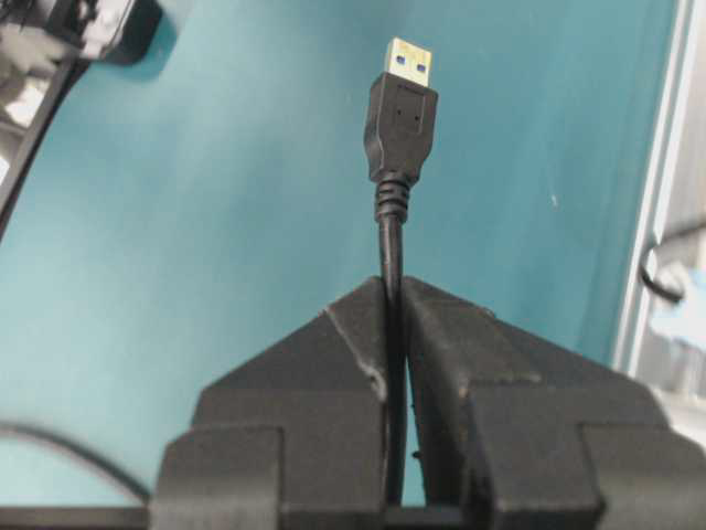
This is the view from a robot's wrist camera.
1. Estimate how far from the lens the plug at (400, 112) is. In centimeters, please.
That's 16.4 cm.
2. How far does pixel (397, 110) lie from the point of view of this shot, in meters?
Estimated at 0.164 m.
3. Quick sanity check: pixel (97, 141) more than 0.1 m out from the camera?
Yes.
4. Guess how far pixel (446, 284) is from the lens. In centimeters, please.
25.0 cm from the camera.
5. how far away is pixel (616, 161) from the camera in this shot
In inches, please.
It's roughly 10.0 in from the lens.
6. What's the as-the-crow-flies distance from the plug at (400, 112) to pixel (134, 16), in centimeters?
15.1 cm
